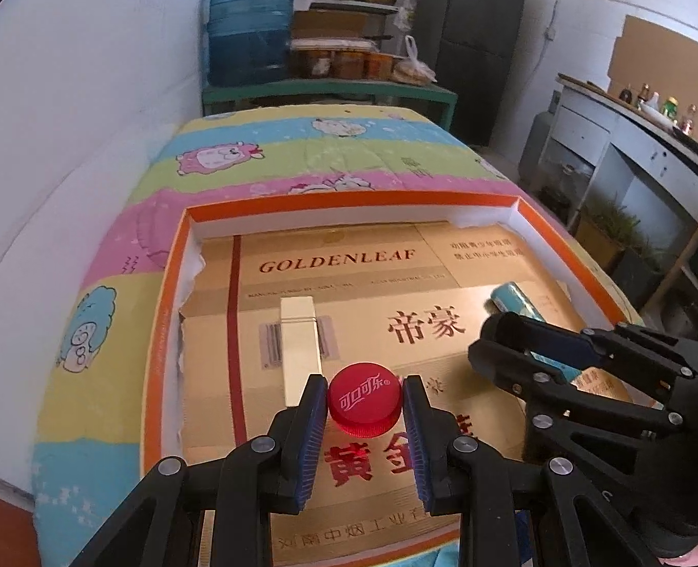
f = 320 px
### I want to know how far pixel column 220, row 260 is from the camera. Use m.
about 0.215 metres

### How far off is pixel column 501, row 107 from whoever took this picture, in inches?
about 75.3 inches

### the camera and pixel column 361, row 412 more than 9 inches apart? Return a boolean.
false

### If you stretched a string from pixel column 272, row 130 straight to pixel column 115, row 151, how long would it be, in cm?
about 24.8 centimetres

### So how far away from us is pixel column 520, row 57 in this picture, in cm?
about 158.3 centimetres

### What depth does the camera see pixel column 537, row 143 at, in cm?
about 136.3 centimetres

